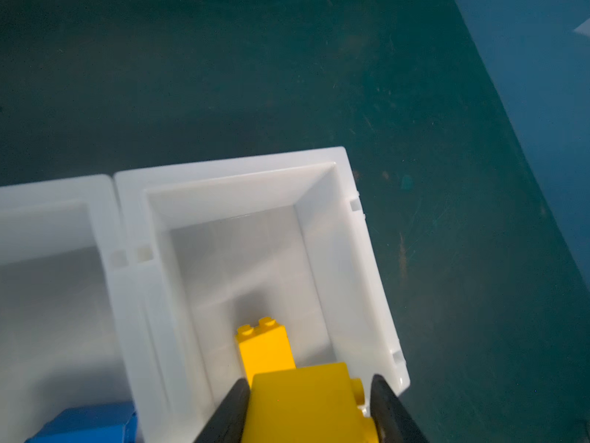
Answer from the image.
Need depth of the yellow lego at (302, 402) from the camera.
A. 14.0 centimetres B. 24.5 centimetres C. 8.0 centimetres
C. 8.0 centimetres
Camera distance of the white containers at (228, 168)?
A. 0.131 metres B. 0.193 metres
A. 0.131 metres
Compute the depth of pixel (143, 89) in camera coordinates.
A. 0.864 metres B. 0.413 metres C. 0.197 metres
C. 0.197 metres
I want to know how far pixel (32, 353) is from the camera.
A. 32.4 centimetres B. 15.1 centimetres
B. 15.1 centimetres
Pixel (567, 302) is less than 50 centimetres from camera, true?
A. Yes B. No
A. Yes
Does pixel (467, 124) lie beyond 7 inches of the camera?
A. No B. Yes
B. Yes
